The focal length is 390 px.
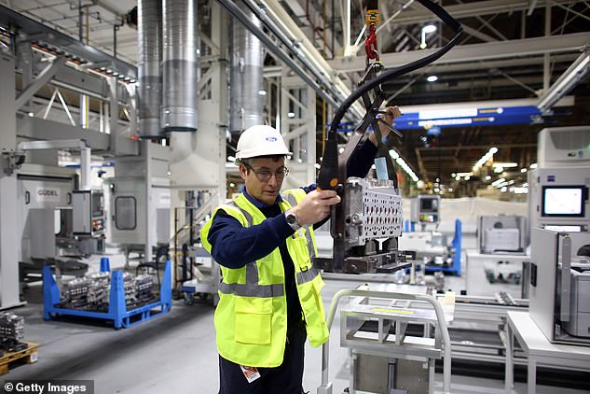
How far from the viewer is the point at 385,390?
274 centimetres

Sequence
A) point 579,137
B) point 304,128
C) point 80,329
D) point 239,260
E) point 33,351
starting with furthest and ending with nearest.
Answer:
1. point 304,128
2. point 579,137
3. point 80,329
4. point 33,351
5. point 239,260

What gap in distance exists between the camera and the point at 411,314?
2.56m

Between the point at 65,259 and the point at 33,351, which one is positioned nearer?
the point at 33,351

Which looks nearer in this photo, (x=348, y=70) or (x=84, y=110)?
(x=348, y=70)

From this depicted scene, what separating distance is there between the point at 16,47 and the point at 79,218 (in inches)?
107

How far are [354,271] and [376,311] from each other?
1.36 metres

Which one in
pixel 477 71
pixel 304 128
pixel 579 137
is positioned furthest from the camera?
pixel 477 71

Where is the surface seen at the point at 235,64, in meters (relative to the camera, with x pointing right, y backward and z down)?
(-0.88, -5.77, -1.95)

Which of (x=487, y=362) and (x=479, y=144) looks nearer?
(x=487, y=362)

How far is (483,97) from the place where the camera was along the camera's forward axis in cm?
1276

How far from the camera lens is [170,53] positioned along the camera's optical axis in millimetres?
4969

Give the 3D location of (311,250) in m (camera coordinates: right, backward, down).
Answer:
(0.08, -1.92, 0.26)

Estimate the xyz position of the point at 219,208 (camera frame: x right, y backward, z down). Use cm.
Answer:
(-32, -165, 5)

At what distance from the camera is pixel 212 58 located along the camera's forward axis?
20.5 ft

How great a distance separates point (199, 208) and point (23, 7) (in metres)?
5.76

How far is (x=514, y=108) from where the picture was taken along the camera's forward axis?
7575 mm

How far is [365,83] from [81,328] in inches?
202

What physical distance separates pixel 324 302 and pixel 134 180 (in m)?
4.30

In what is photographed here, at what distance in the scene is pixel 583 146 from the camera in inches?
238

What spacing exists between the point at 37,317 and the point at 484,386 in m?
5.65

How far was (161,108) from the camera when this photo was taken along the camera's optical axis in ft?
18.2

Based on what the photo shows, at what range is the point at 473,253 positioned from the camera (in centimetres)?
590
